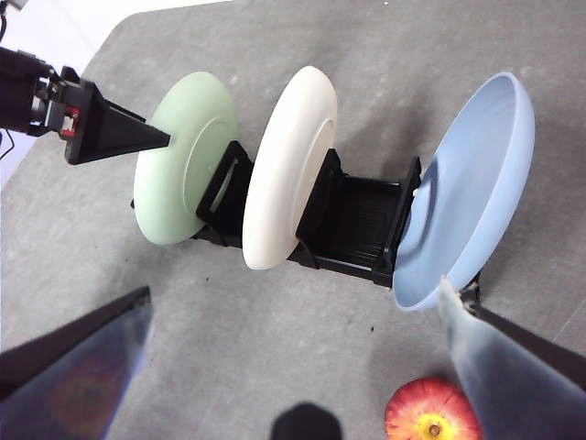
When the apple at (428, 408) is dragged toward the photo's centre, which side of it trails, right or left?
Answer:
right
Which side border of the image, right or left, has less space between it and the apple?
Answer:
right
